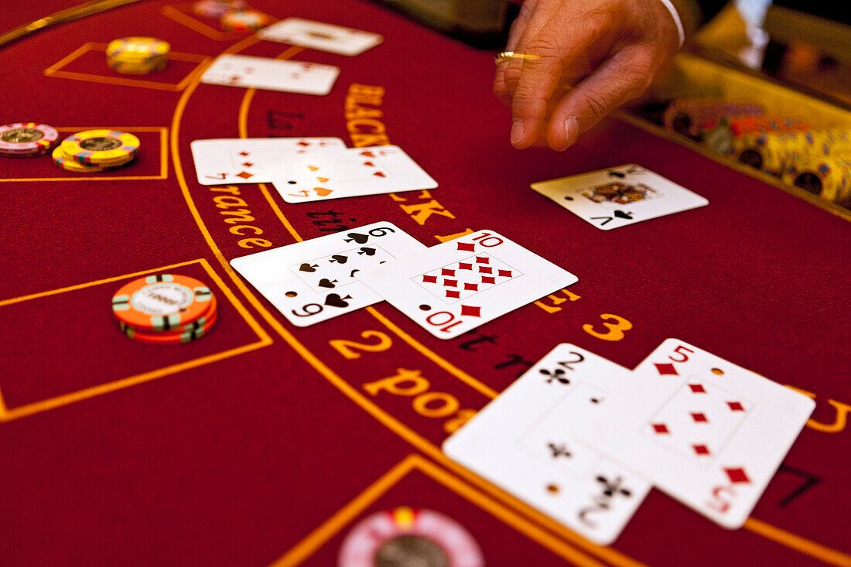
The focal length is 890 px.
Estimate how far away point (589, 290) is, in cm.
37.3
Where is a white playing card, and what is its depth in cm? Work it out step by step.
Pixel: (701, 429)
Opposite edges: (607, 405), (786, 451)
Span in pixels = √((786 - 607)² + (451 - 405)²) = 185 px
Real span ≈ 6.2 cm
Distance from the camera = focal length · real span / span in pixels = 890 · 6.2 / 185 = 29.8 cm
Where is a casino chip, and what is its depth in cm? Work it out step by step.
Pixel: (409, 541)
Opposite edges: (343, 541), (477, 544)
Span in pixels = √((477 - 343)² + (544 - 541)²) = 134 px
Real span ≈ 3.8 cm
Distance from the camera = focal length · real span / span in pixels = 890 · 3.8 / 134 = 25.2 cm
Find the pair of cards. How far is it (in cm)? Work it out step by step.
Pixel: (632, 436)
Opposite edges: (443, 446), (801, 428)
Span in pixels = √((801 - 443)² + (446 - 428)²) = 358 px
Real span ≈ 11.8 cm
Distance from the camera = focal length · real span / span in pixels = 890 · 11.8 / 358 = 29.3 cm
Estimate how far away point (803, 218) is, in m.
0.461
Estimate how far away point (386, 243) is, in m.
0.384
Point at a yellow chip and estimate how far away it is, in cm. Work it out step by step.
Pixel: (100, 146)
Opposite edges: (61, 146), (138, 145)
Span in pixels = √((138 - 61)² + (146 - 145)²) = 77 px
Real span ≈ 3.7 cm
Distance from the camera = focal length · real span / span in pixels = 890 · 3.7 / 77 = 42.8 cm
